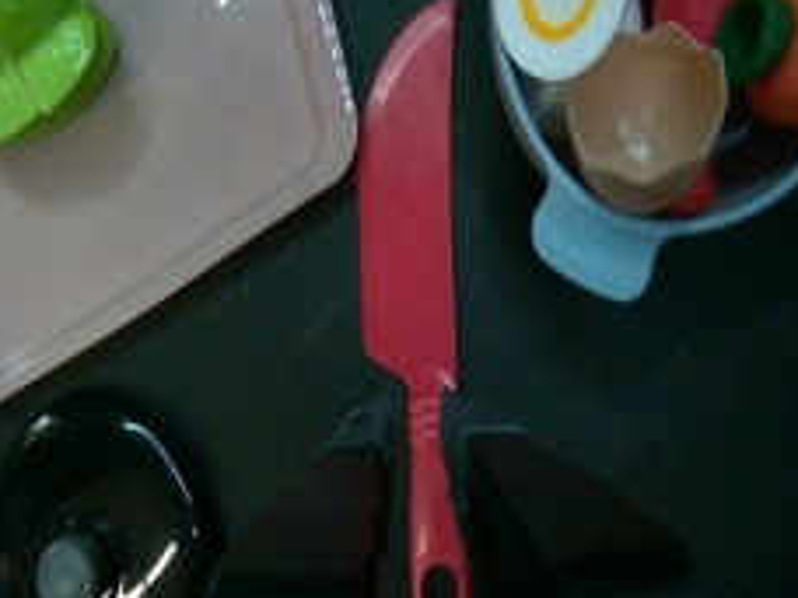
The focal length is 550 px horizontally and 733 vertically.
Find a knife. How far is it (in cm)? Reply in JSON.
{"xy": [404, 141], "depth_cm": 23.8}
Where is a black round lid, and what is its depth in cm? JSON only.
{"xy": [99, 540], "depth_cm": 23.6}
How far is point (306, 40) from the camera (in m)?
0.238
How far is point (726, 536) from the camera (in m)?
0.230
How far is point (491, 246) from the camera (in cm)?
23.5
